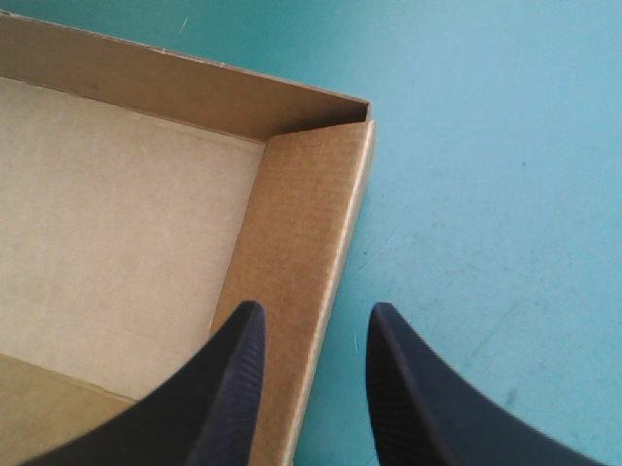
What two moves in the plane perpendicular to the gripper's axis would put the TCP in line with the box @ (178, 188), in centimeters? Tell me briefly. You'd move 8.8 cm to the left and 2.4 cm down.
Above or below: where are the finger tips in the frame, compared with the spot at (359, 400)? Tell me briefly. The finger tips appear above the spot at (359, 400) in the frame.
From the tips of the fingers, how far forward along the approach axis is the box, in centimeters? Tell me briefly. 19.4 cm forward.
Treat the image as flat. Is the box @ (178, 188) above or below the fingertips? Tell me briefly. In the image, the box @ (178, 188) is above the fingertips.
